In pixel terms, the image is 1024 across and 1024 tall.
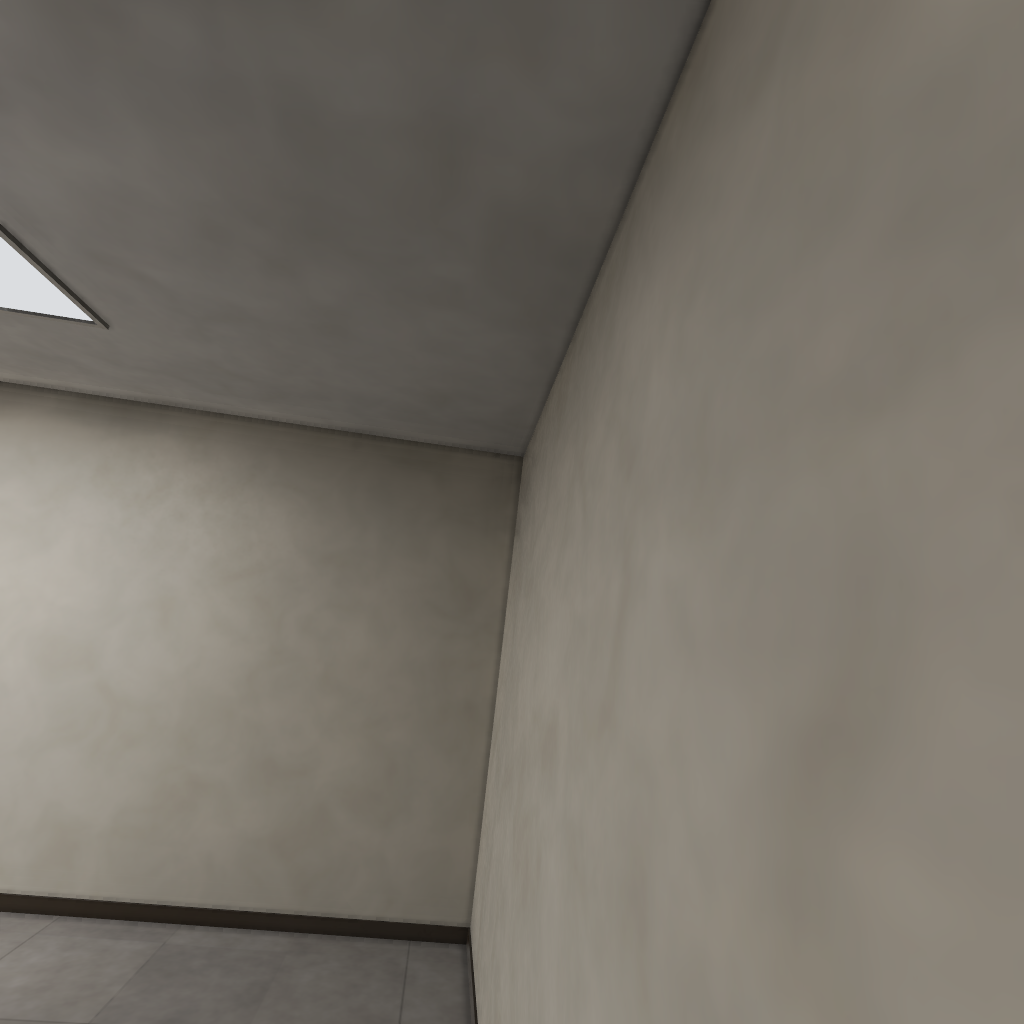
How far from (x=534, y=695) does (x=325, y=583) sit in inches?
73.77

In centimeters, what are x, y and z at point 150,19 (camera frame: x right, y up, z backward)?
(-80.1, 109.1, -123.9)

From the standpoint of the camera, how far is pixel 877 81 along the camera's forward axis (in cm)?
54.1

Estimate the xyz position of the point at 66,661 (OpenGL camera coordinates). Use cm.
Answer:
(-252.8, -84.8, -317.4)

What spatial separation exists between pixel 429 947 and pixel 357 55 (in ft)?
12.437

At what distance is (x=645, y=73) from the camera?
4.043 feet

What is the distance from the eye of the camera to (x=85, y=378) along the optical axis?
3287 mm

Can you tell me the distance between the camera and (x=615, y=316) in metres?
1.547

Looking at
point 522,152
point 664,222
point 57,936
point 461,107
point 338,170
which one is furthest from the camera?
point 57,936

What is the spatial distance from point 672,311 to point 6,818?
4.080 metres

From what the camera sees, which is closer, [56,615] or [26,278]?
[26,278]

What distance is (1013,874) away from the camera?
1.051ft

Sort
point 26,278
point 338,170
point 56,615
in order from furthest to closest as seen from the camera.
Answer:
1. point 56,615
2. point 26,278
3. point 338,170

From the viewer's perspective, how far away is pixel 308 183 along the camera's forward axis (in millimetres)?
1647

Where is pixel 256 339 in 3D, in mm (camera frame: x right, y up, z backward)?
(-1187, 801, -2599)

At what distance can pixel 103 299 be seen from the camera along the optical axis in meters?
2.407

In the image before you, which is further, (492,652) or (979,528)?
(492,652)

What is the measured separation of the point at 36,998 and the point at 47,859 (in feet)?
2.804

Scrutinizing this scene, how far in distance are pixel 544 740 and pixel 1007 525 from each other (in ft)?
5.127

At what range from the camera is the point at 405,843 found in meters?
3.158

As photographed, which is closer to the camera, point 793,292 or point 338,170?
point 793,292

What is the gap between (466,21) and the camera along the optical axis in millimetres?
1170

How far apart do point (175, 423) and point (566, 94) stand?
321.4cm
